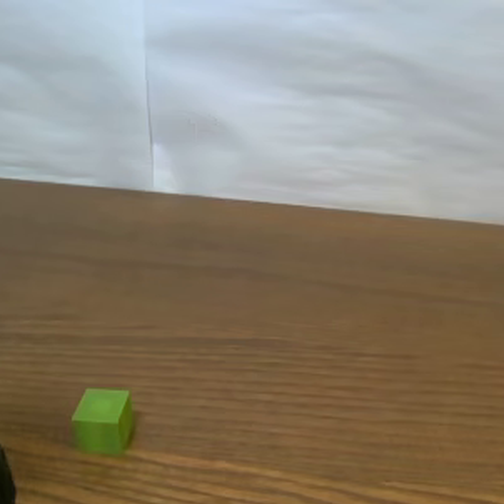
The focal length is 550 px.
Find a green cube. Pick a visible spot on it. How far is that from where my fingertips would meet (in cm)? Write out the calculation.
Where the fingertips would meet: at (282, 468), depth ≈ 9.8 cm
Green cube: at (104, 419), depth ≈ 30.6 cm
Ahead = object depth - fingertip depth = 30.6 - 9.8 = 20.8 cm
Right of the fingertips ≈ -9.9 cm
Down from the fingertips ≈ 3.5 cm
Total distance = √(ahead² + right² + down²) = √(20.8² + (-9.9)² + 3.5²) = 23.3 cm
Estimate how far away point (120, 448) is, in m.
0.32
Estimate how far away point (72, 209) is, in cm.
59.6
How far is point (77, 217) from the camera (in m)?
0.58
